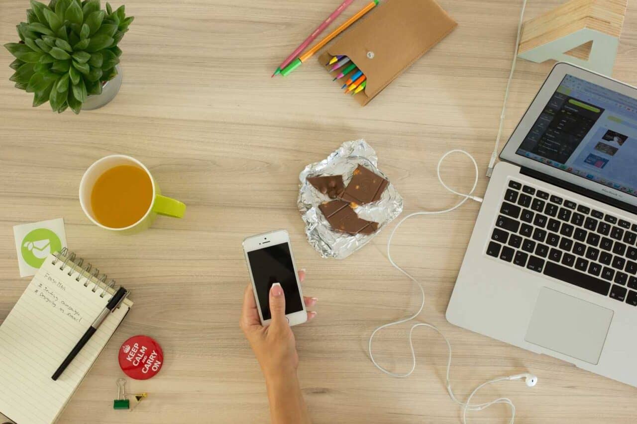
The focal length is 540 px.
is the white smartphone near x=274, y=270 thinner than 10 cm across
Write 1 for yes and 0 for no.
1
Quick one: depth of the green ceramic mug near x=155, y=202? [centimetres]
It's about 65.9 cm away.
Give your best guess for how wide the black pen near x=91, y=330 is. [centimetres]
1.0 cm wide.
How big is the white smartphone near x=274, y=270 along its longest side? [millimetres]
About 121 mm.
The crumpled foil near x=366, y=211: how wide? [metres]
Best guess: 0.138 m.
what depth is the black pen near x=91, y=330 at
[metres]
About 0.684 m.
